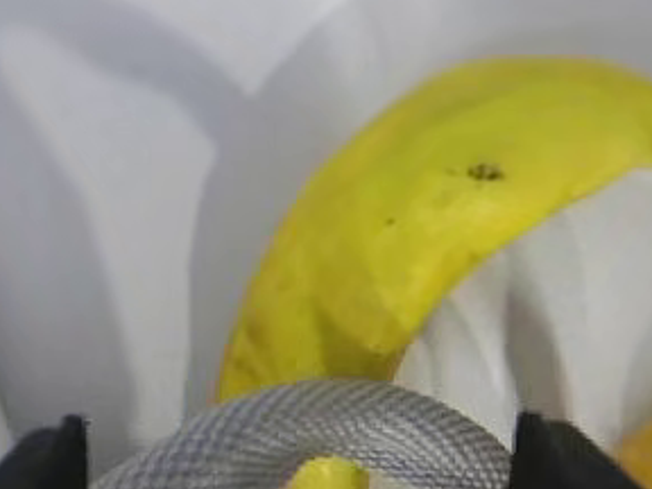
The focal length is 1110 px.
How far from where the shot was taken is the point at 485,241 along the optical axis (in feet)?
0.592

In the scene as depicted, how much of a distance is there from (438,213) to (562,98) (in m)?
0.027

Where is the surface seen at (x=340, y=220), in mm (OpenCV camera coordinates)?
(2, -4, 183)

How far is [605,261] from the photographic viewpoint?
0.723 ft

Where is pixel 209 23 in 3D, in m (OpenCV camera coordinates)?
(-0.024, -0.046, 0.234)

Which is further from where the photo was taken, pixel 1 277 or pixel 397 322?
pixel 1 277

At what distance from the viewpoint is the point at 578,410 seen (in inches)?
8.88

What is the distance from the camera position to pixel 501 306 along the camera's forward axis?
0.226 metres

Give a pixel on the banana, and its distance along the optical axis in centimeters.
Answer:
[354, 286], 18.0 centimeters

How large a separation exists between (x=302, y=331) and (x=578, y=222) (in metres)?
0.069

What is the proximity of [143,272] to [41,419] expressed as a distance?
1.69 inches

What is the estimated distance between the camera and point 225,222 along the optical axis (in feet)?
0.778

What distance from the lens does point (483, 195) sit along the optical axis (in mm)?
177

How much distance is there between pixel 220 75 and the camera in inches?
9.22

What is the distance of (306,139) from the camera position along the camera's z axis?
0.231 meters

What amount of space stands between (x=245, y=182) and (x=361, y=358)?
0.067 meters
